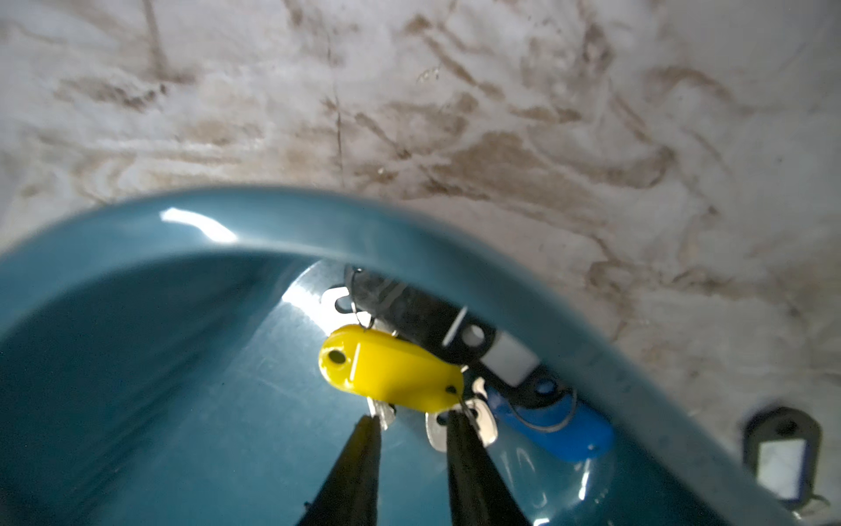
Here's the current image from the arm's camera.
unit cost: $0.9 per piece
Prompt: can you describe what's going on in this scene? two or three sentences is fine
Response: a dark gripper is reaching into a blue-teal container that holds a small pile of plastic key tags in yellow, black, blue and white. the container sits on a marble-look surface with brown veining. another black tag with a pale label lies outside the container on the right.

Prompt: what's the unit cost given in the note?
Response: $0.9 per piece

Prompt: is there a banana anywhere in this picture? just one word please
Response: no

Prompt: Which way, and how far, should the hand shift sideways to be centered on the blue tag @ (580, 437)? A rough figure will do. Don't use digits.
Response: Right by six centimetres.

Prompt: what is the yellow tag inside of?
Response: the blue-teal container

